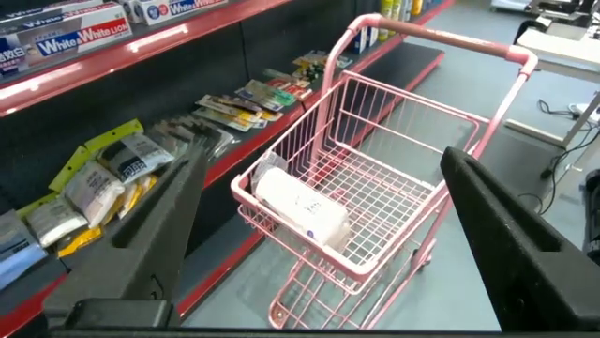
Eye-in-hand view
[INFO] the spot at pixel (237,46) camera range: 1167 mm
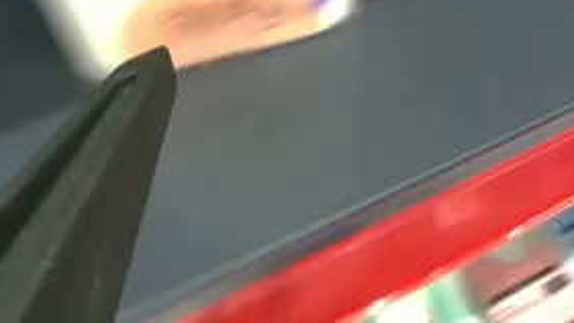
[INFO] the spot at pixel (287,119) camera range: 348 mm
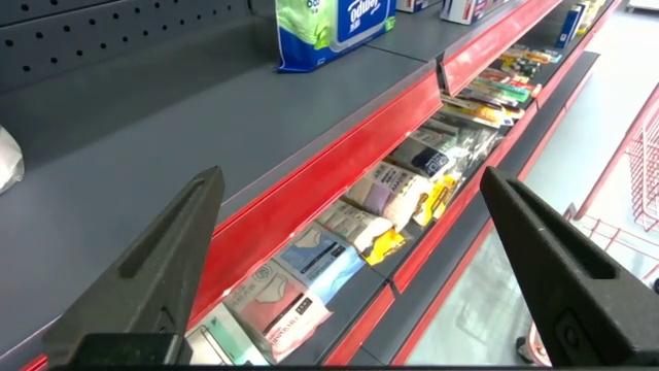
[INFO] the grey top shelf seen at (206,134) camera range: 269 mm
